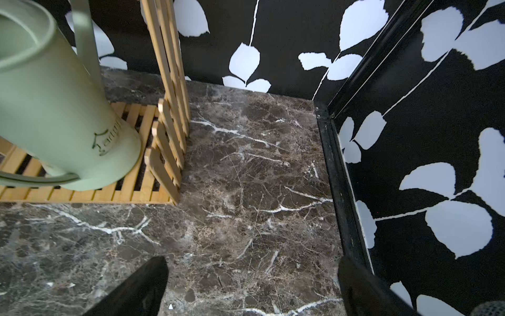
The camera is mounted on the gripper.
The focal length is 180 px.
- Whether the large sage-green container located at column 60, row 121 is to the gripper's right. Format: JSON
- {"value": false}
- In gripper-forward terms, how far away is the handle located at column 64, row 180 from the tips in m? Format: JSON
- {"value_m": 0.142}
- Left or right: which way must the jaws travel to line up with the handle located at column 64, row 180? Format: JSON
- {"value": "left"}
